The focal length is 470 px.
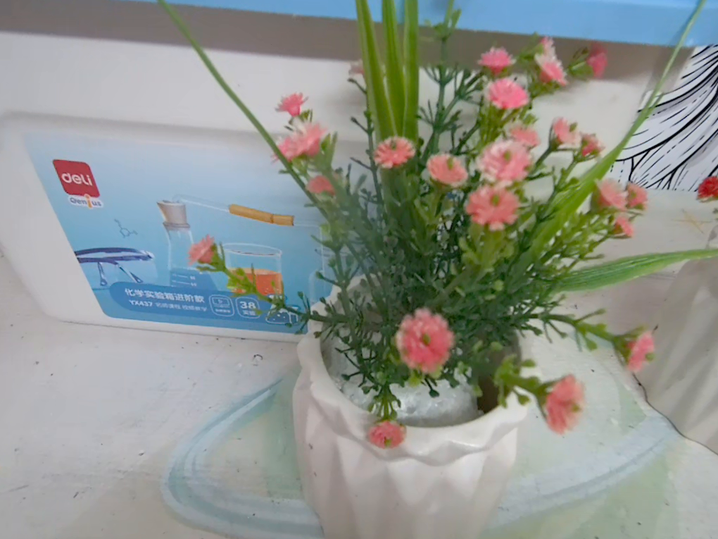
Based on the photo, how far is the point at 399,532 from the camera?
0.16 metres

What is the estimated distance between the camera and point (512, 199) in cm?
11.3

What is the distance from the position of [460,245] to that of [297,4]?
3.04 inches

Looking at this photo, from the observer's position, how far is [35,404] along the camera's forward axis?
236mm

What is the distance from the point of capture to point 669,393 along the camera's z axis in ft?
0.75

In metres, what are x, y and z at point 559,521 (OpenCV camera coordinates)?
(0.086, 0.100, 0.188)

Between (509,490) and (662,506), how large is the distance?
6.7cm

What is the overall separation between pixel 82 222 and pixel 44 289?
56mm

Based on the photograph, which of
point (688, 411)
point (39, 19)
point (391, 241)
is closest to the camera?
point (391, 241)

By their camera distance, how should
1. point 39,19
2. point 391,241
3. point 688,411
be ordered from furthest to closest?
point 688,411
point 39,19
point 391,241

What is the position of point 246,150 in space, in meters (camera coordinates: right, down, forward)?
(-0.048, -0.047, 0.214)

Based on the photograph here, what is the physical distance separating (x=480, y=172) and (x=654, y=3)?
0.07 meters

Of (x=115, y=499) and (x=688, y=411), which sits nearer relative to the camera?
(x=115, y=499)

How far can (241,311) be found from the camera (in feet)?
0.86

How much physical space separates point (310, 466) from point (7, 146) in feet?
0.62

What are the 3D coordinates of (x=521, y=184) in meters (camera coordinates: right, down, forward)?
(0.042, -0.020, 0.121)

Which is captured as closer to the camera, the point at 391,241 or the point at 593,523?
the point at 391,241

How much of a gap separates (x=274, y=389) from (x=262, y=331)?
0.04 meters

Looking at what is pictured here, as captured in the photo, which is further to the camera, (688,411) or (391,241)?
(688,411)

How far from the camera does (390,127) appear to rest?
0.14 m

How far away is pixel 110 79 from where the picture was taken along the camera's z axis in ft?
0.66

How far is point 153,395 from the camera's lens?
9.42 inches

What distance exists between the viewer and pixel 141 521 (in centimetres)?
18.9
